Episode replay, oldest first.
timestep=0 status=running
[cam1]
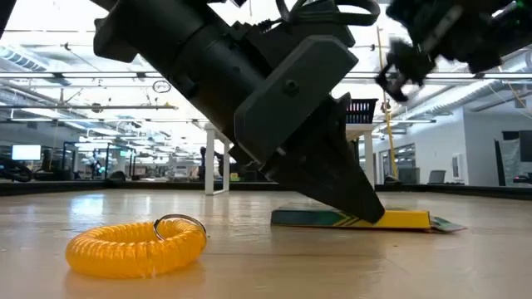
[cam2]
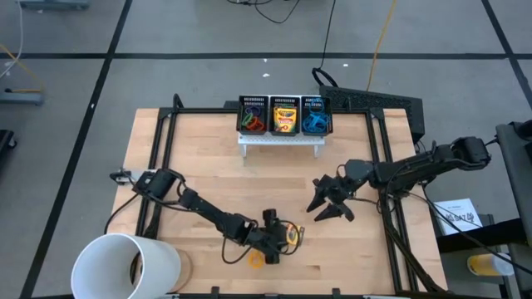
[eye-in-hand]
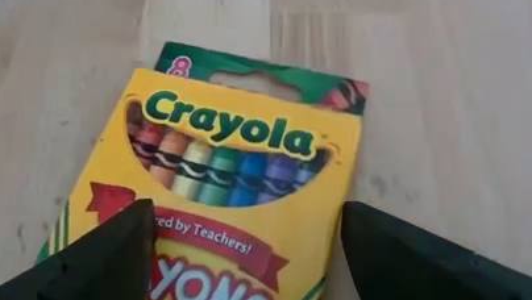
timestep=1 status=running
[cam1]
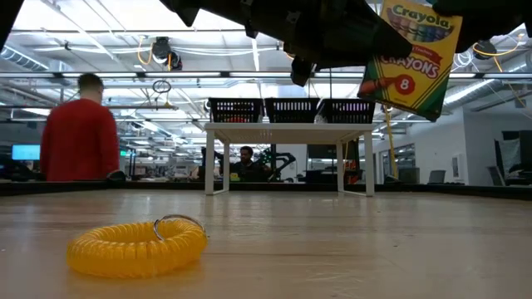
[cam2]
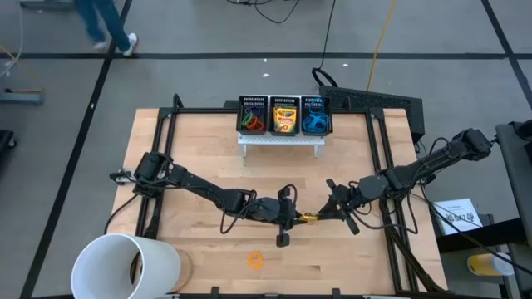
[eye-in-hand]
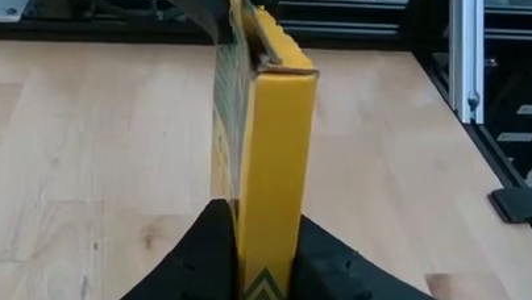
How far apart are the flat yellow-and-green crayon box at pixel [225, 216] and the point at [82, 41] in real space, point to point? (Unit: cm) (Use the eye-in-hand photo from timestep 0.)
8.4 centimeters
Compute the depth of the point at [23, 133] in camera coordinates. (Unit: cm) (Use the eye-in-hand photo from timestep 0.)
12.4 centimeters
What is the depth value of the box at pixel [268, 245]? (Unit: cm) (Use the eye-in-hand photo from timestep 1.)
7.6 centimeters
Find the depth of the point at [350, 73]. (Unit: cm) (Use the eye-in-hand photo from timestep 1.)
41.2 centimeters
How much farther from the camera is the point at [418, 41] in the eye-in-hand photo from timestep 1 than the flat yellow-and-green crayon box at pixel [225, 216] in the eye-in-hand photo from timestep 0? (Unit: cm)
34.1 centimeters
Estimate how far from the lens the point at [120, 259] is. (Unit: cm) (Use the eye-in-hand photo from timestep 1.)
24.2 centimeters
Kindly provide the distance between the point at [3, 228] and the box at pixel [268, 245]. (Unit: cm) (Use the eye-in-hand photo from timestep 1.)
23.3 centimeters
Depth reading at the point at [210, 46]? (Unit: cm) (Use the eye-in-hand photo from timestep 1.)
41.1 centimeters
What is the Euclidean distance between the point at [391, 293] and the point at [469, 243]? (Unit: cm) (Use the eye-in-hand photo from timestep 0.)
4.0 centimeters
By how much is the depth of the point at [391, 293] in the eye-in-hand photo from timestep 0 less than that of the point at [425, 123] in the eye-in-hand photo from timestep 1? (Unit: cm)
28.7 centimeters
